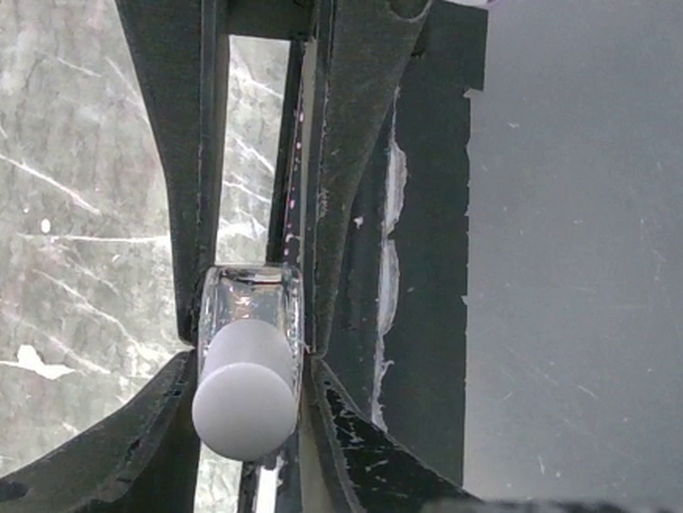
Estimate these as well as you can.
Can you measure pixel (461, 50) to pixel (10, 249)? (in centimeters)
32.3 centimeters.
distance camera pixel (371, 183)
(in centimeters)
43.8 centimeters.
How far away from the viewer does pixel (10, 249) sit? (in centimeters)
38.2 centimeters.
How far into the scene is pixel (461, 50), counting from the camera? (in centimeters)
47.9 centimeters.
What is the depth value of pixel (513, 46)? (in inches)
19.3 inches.
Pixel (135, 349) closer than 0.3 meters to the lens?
No.
